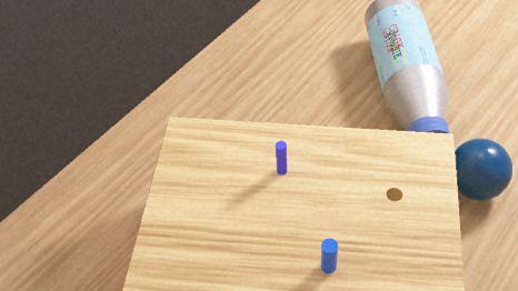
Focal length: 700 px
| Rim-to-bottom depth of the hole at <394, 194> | 0.8 cm |
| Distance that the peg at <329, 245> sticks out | 2.2 cm |
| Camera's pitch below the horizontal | 51° |
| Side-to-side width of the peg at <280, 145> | 0.6 cm |
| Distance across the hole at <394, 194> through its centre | 1.0 cm |
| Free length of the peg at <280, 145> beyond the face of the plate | 2.4 cm |
